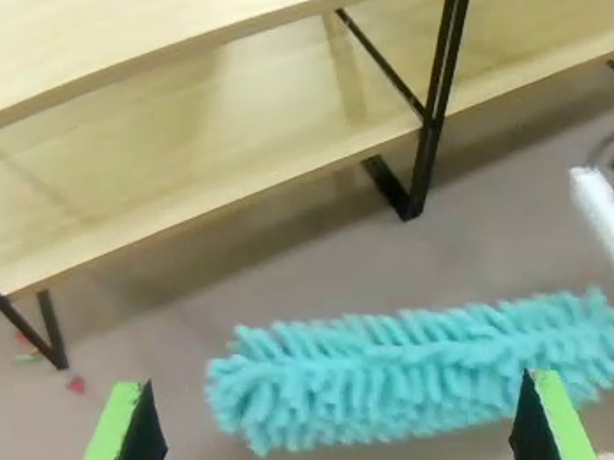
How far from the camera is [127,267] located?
68.4 centimetres

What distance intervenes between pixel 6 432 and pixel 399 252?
460mm

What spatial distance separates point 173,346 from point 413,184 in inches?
11.61

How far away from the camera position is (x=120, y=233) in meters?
0.520

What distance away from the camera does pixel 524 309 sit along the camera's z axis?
1.450ft

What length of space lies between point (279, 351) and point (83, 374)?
11.48 inches

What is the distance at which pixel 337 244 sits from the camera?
693mm

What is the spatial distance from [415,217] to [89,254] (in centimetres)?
36.2

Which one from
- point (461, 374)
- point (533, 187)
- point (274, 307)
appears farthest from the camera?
point (533, 187)

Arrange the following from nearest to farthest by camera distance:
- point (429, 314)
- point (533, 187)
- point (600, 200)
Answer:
1. point (600, 200)
2. point (429, 314)
3. point (533, 187)

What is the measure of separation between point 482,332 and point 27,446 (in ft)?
1.496

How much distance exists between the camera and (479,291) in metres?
0.661

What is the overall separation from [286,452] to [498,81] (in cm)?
41.1

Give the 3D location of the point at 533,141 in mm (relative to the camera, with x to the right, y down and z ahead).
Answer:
(282, -110, 758)

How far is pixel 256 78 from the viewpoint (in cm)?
60.7

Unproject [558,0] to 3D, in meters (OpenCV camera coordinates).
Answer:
(0.287, -0.263, 0.662)

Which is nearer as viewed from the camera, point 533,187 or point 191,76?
point 191,76

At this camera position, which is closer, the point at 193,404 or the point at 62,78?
the point at 62,78

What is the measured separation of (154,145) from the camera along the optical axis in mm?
568

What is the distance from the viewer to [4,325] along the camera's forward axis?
2.125 ft

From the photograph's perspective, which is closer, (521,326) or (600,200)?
(600,200)

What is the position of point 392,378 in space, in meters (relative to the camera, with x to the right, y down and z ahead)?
(0.057, 0.099, 0.418)

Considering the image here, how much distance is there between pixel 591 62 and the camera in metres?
0.619
